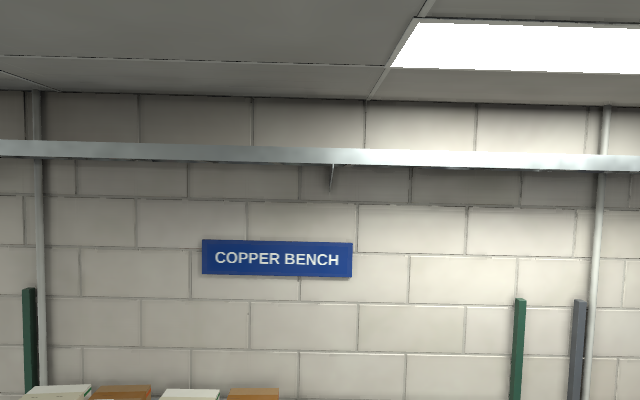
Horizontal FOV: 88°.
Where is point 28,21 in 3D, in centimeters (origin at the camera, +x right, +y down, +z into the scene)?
(-61.6, -37.7, 69.8)

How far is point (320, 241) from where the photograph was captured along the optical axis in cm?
132.5

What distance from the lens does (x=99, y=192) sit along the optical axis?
1307 millimetres

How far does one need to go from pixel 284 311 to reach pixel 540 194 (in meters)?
1.130

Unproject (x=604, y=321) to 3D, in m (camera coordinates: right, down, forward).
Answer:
(1.165, 0.497, 1.353)

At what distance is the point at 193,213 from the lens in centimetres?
131.4

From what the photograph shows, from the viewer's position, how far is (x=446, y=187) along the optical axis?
4.315ft

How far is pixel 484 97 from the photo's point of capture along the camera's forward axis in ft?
3.993

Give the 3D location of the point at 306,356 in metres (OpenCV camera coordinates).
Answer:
(-0.055, 0.641, 1.353)

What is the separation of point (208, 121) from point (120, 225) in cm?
54.4

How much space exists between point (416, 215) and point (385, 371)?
2.148 ft

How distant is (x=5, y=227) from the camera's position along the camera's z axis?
4.305ft

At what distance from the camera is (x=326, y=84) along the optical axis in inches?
43.40

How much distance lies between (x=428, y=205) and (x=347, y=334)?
61.8 centimetres

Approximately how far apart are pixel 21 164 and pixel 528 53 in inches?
69.22

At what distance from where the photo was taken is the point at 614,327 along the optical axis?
4.445ft

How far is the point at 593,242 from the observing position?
1.316 m

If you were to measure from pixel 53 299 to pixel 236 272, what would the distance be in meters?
0.750
